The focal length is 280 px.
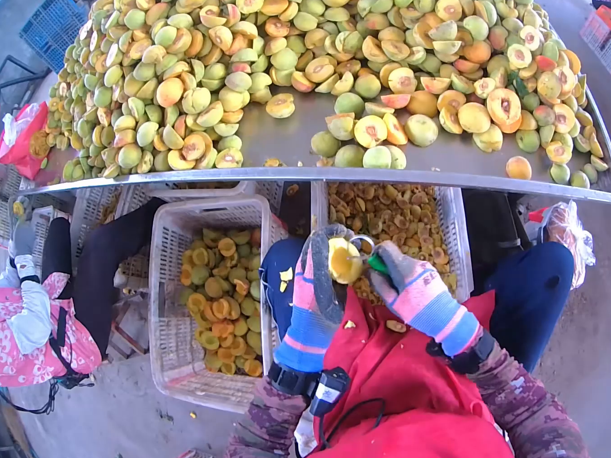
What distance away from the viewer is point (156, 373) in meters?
0.62

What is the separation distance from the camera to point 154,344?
25.26 inches

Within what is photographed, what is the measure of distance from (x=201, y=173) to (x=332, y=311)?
37.2 cm

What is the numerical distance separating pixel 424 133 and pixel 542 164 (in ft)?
1.00

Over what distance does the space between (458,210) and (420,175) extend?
0.731ft

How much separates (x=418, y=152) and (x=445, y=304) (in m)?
0.32

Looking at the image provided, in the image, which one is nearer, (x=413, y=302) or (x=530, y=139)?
(x=413, y=302)

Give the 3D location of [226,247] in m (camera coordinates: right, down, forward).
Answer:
(-0.249, 0.056, 0.841)

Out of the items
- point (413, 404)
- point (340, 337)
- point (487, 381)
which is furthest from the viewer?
point (340, 337)

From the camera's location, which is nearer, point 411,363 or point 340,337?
point 411,363

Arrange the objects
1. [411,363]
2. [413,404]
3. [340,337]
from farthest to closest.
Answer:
[340,337], [411,363], [413,404]

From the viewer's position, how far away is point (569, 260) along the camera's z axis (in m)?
0.31

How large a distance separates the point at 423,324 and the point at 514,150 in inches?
17.71

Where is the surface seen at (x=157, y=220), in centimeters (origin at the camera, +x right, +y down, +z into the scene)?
(-43.4, -2.2, 72.7)

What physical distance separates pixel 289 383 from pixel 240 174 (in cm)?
35.7

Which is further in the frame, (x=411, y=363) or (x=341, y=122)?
(x=341, y=122)

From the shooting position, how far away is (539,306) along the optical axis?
0.30 meters

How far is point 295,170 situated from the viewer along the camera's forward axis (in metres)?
0.48

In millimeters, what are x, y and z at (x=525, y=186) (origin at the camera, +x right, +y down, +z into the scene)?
(394, -78, 382)

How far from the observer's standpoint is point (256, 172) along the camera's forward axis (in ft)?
1.62

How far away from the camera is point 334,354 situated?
43.5 cm

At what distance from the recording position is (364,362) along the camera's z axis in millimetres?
414

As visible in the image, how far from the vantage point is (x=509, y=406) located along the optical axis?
0.719ft
